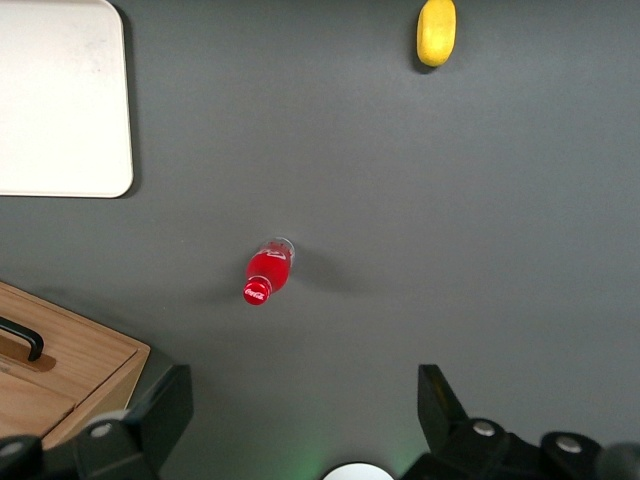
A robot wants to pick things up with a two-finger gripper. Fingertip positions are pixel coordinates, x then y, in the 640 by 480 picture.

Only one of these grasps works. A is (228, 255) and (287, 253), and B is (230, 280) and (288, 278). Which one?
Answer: B

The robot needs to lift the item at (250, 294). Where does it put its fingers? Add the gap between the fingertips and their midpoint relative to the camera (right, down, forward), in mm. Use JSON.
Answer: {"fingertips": [[237, 266], [284, 298]], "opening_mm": 66, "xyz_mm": [-74, 49, 450]}

